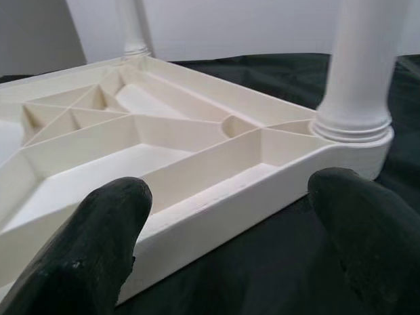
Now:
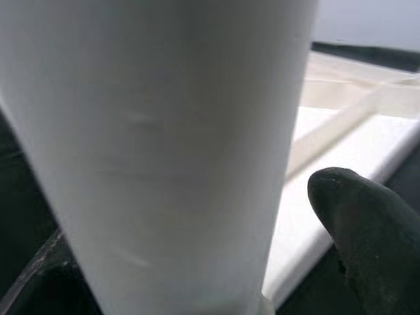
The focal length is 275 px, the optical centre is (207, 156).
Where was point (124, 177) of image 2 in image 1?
out of view
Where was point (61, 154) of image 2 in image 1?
out of view
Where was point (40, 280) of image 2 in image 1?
on the gripper
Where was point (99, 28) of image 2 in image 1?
out of view
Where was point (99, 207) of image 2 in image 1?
out of view
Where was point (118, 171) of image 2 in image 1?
out of view
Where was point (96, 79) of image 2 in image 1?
out of view
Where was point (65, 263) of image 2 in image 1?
on the gripper
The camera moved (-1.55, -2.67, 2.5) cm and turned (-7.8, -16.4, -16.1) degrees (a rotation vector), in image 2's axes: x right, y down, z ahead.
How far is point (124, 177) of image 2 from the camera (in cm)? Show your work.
Match in image 1: out of view, so can't triangulate
Depth ≈ 4.9 cm
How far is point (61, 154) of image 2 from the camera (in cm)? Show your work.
Match in image 1: out of view, so can't triangulate
Depth ≈ 5.2 cm
